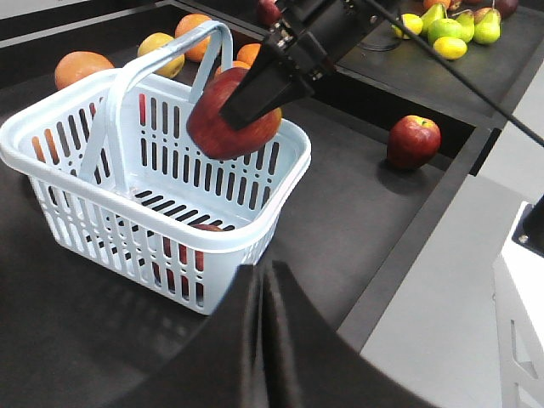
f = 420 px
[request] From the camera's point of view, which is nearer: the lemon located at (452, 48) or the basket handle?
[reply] the basket handle
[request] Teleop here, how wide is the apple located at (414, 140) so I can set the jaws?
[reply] around 0.072m
